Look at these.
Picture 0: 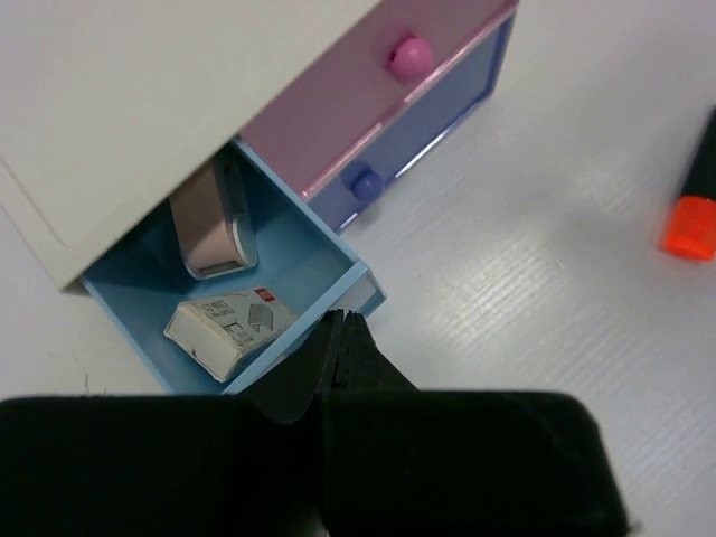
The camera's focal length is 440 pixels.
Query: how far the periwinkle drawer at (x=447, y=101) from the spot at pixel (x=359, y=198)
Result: 7.8 cm
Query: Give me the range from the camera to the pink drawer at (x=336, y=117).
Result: 18.4 cm
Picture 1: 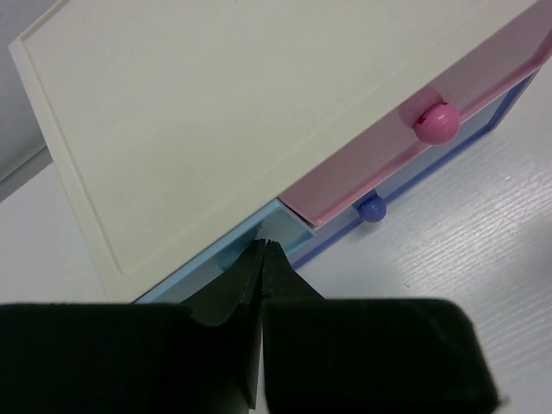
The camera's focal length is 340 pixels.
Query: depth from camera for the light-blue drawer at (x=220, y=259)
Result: 13.7 cm
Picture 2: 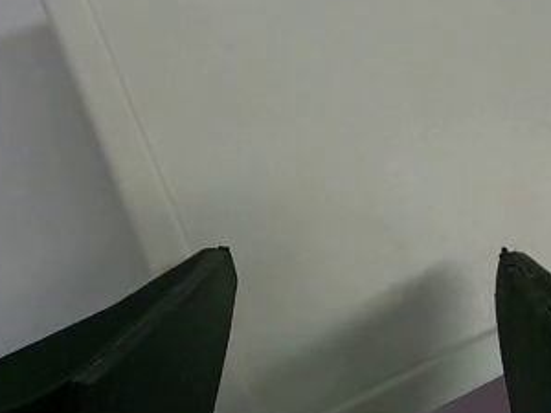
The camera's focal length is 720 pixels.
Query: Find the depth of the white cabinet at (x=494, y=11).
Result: 17.4 cm
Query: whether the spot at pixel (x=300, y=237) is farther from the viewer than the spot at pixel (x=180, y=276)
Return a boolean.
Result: True
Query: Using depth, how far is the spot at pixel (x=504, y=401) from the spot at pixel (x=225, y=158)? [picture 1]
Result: 23.2 cm
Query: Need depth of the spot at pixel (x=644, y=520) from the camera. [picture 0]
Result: 24.3 cm
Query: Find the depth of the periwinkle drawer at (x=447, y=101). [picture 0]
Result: 26.0 cm
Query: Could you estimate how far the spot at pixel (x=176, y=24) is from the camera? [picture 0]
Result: 15.5 cm
